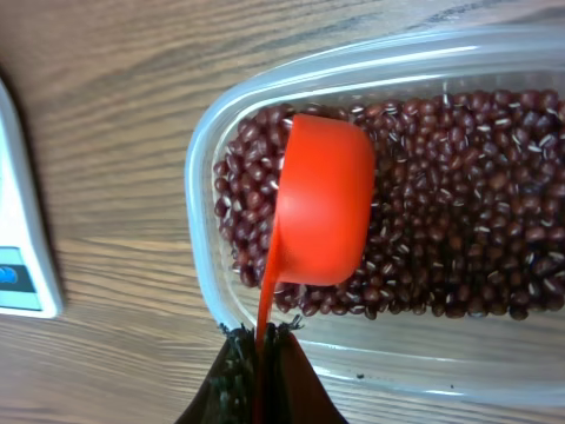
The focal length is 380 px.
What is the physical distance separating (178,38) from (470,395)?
0.255m

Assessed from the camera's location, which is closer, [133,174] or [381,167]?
[381,167]

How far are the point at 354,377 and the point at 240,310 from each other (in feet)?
0.339

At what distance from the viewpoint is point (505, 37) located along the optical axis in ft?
0.542

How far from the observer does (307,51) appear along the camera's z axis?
0.641ft

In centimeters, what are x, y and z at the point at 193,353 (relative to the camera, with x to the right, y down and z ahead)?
(-6.2, 9.9, 26.4)

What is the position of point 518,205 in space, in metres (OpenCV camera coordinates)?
(0.088, -0.002, 0.143)

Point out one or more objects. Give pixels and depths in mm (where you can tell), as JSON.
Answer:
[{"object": "bright orange-red scoop", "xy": [323, 201]}, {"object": "clear plastic tub", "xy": [405, 53]}, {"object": "dark red-brown beans", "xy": [463, 201], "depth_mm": 149}]

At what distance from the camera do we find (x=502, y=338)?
7.61 inches

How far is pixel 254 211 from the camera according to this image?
155 mm

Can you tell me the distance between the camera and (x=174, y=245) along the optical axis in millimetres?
250

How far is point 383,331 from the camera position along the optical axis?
213 mm

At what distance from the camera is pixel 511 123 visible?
137 mm

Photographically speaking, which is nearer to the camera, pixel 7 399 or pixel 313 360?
pixel 313 360

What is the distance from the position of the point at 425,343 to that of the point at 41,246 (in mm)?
269

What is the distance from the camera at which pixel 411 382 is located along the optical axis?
214 mm

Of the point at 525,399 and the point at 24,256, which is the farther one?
the point at 24,256

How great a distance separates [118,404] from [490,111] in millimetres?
327
